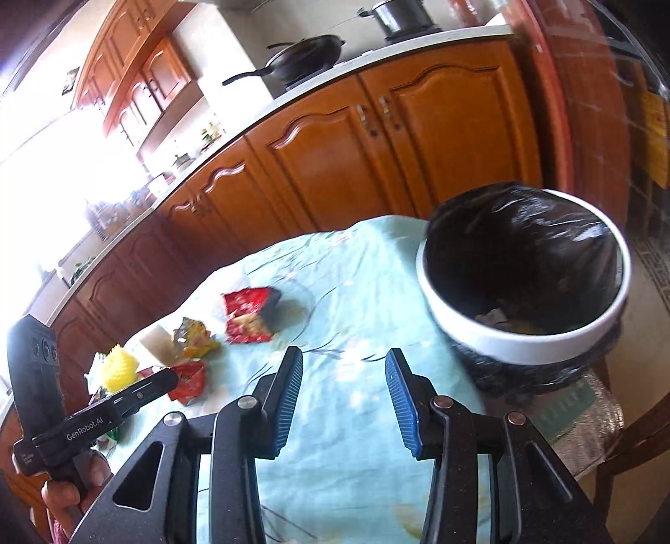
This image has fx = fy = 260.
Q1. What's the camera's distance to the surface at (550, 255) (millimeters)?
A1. About 212 mm.

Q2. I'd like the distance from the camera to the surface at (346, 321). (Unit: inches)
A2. About 9.9 in.

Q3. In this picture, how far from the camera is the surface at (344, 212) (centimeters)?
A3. About 89.7 cm.

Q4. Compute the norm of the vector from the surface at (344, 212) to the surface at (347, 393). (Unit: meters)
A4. About 0.790 m.

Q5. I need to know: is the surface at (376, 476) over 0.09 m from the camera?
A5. Yes.

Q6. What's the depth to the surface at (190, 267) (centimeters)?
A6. About 142.5 cm.

